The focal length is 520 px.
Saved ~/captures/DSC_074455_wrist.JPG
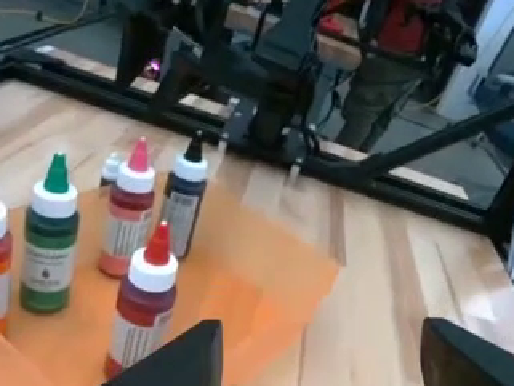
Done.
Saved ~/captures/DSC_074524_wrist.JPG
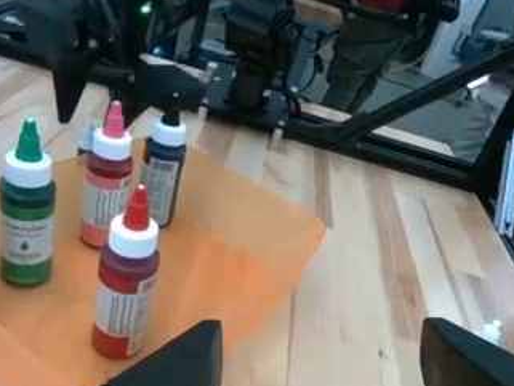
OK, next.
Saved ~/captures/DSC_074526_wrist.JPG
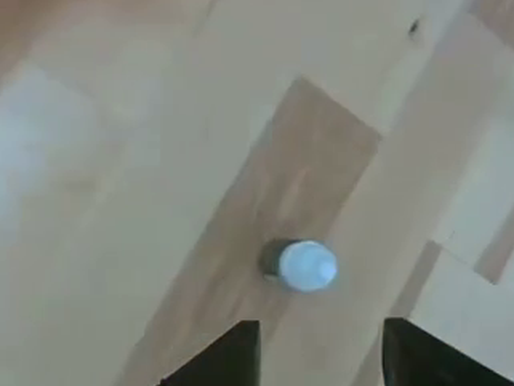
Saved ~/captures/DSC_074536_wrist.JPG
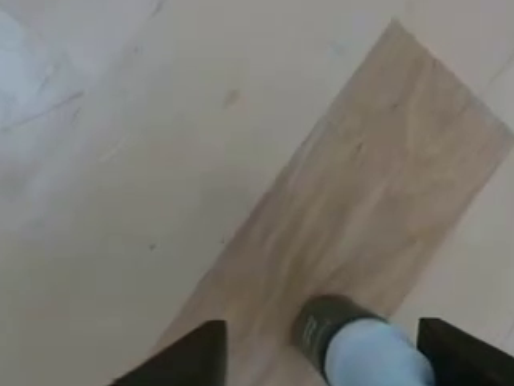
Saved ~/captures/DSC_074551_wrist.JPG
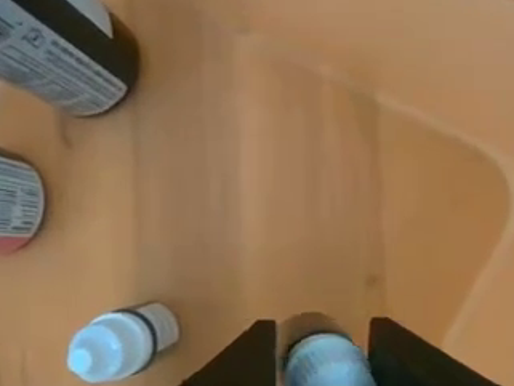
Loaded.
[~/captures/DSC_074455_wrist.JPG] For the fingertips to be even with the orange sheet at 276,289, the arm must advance 0.340 m.
